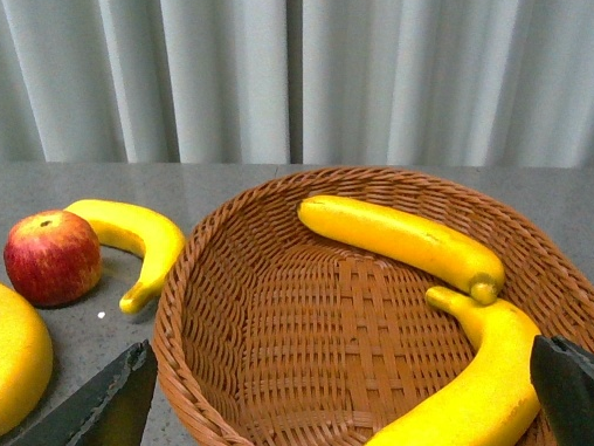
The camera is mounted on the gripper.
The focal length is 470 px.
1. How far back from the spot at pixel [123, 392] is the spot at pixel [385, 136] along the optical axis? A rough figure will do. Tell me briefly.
57 centimeters more distance.
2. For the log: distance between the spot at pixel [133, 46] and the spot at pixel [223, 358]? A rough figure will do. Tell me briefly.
Somewhere around 46 centimeters.
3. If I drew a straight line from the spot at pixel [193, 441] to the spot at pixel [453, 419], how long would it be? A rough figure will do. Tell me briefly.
approx 14 centimeters
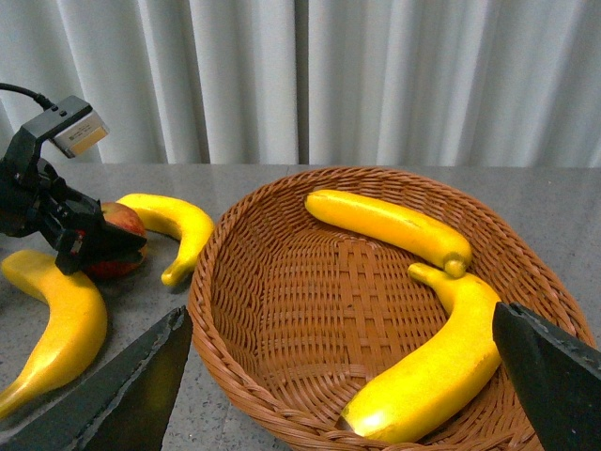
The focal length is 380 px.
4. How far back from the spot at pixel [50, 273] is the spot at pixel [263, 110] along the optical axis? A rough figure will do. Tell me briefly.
30 centimeters more distance.
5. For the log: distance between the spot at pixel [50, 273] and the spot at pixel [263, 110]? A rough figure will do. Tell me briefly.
Somewhere around 41 centimeters.
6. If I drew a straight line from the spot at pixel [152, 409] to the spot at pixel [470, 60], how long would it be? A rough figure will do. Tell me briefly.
approx 62 centimeters
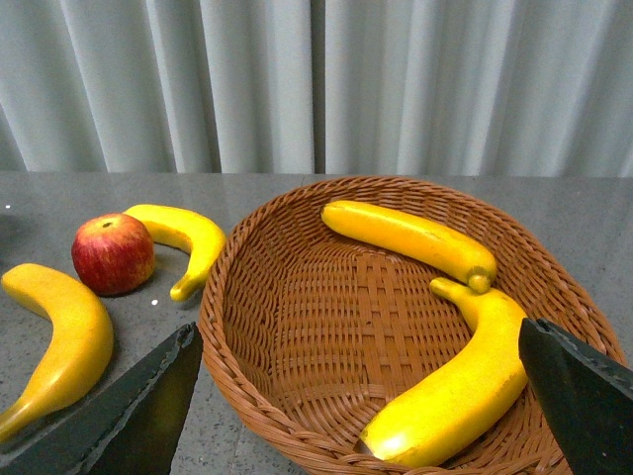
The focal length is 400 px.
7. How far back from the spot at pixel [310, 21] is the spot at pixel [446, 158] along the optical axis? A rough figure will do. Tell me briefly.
13 centimeters more distance.
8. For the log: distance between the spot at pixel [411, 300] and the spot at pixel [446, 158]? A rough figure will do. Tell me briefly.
Somewhere around 39 centimeters.
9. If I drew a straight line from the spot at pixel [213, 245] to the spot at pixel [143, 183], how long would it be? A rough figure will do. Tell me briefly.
approx 31 centimeters
